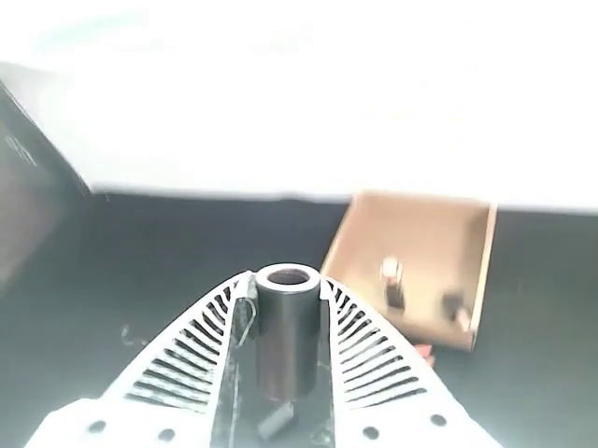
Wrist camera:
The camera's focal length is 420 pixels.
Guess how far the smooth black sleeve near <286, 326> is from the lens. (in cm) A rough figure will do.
12 cm
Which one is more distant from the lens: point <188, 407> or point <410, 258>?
point <410, 258>
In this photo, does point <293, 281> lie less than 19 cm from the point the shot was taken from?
yes
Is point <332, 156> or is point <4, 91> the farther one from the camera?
point <4, 91>
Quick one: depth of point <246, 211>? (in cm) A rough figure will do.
63 cm
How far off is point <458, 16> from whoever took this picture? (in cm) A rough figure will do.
37 cm
